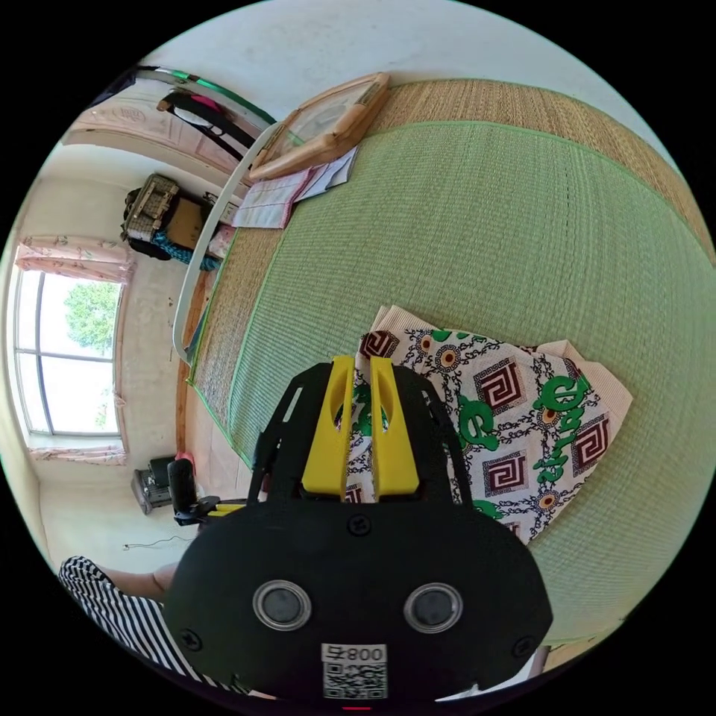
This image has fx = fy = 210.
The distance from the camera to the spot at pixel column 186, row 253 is 1531 mm.
